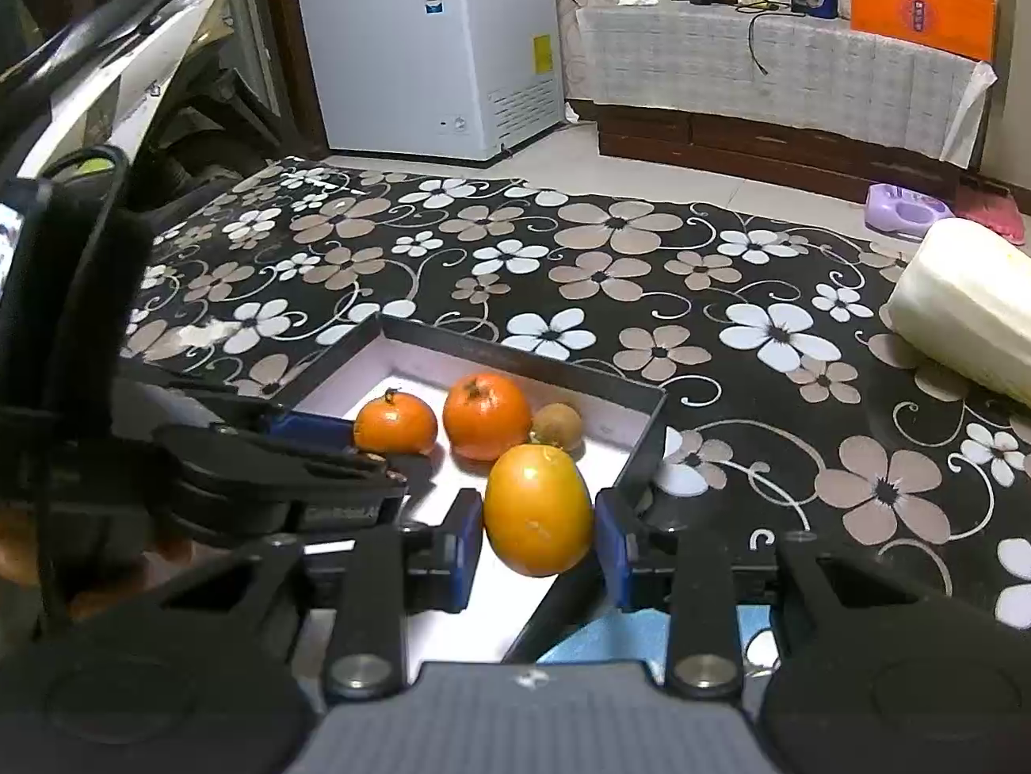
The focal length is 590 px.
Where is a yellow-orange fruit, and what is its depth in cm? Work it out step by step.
Position in the image: (538, 509)
Opposite edges: (538, 443), (538, 576)
Size in the image = 576 - 443 = 133 px
Physical size: about 3.4 cm
Depth = focal length * physical size / size in the image = 590 * 3.4 / 133 = 15.1 cm
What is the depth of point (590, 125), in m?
2.18
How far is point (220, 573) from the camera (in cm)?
7.2
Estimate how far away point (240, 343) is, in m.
0.40
